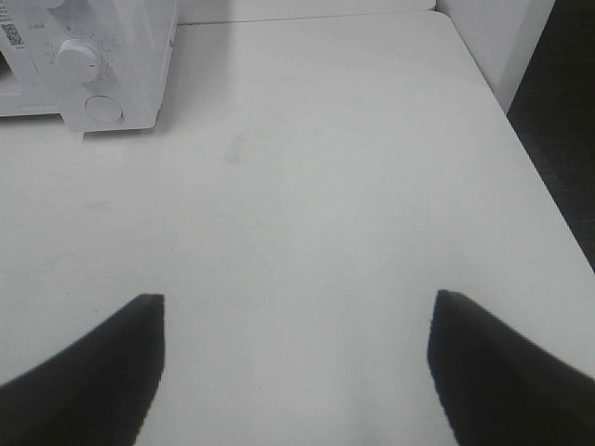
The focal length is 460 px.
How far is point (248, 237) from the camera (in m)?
0.43
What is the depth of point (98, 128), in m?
0.51
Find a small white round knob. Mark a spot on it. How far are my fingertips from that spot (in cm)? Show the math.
Where the fingertips would meet: at (298, 326), depth: about 12.0 cm
Small white round knob: at (79, 62), depth: about 42.5 cm
Ahead = object depth - fingertip depth = 42.5 - 12.0 = 30.5 cm
Right of the fingertips: about -19.8 cm
Down from the fingertips: about -16.1 cm
Total distance = sqrt(ahead^2 + right^2 + down^2) = sqrt(30.5^2 + (-19.8)^2 + (-16.1)^2) = 39.8 cm
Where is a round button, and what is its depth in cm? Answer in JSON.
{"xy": [102, 109], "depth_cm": 48.5}
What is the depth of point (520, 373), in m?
0.08
